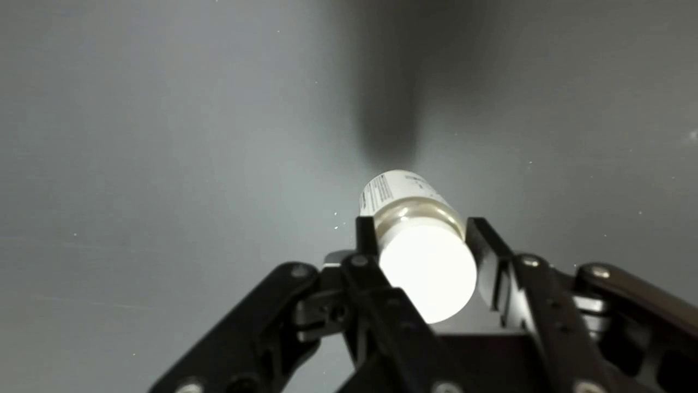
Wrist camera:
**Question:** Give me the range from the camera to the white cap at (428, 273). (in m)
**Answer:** 0.158 m.

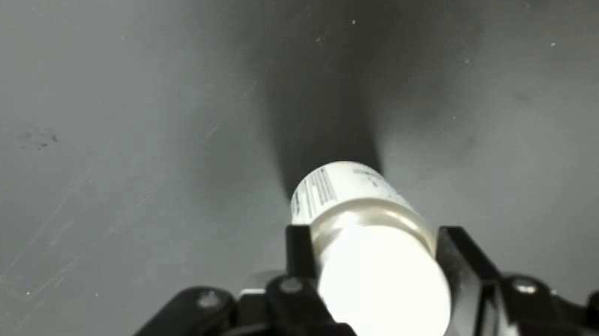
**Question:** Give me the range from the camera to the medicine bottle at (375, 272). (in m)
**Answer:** 0.152 m.

